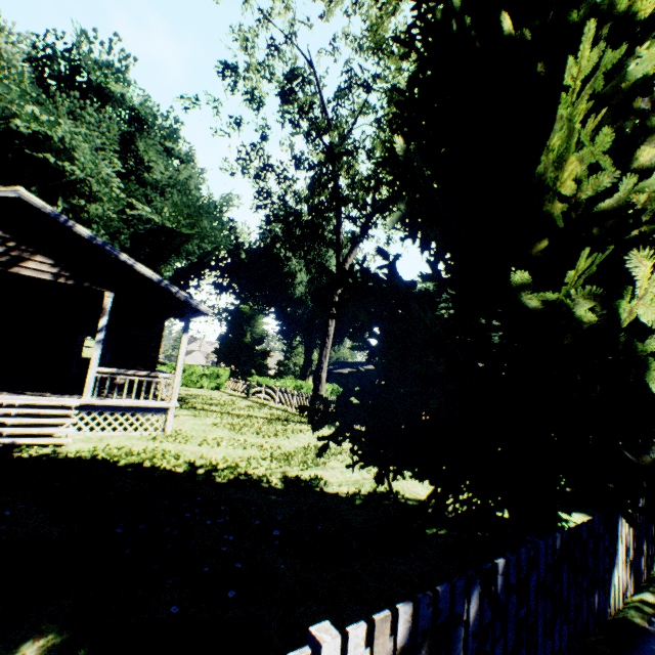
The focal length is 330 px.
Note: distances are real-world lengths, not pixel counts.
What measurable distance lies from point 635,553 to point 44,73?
133 ft

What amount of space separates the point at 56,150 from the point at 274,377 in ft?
155

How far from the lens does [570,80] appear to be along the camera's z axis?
268 cm

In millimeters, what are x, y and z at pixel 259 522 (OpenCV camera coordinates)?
(-1172, 3358, 5641)

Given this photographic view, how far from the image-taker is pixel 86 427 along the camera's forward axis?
10.1 m

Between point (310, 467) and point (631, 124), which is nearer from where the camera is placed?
point (631, 124)

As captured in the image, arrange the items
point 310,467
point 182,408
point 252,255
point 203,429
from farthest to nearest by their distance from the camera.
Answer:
point 252,255, point 182,408, point 203,429, point 310,467

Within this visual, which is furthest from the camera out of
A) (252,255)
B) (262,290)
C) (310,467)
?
(252,255)

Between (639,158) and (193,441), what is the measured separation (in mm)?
12102

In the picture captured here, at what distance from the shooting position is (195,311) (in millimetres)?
12562

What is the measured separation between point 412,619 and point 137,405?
10.3m

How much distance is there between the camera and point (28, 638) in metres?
2.92

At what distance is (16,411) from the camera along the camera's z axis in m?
8.66

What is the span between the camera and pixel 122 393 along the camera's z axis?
43.7 ft

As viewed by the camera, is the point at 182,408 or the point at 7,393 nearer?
the point at 7,393

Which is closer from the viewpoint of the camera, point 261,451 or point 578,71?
point 578,71

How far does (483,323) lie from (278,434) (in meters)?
47.5

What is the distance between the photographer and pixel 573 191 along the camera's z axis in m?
2.83

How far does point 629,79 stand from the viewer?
3.45 m

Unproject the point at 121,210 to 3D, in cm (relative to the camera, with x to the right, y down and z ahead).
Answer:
(-1807, -1027, 2870)

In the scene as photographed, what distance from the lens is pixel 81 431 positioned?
10.0 meters

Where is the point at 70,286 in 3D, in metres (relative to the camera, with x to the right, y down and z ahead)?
(-8.10, -1.30, 10.30)

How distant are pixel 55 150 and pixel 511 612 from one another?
88.3 ft
